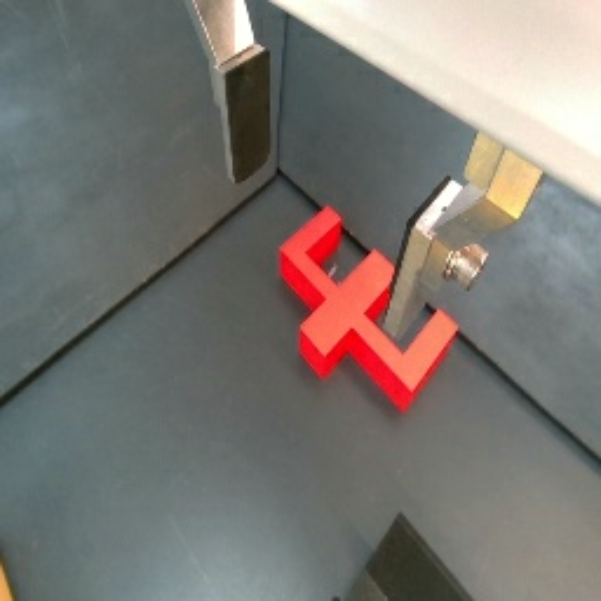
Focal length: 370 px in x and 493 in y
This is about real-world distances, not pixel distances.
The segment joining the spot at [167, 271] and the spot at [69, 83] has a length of 15.0 cm.
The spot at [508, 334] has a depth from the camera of 31.8 cm.
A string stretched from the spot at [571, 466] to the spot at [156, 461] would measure 33.0 cm.
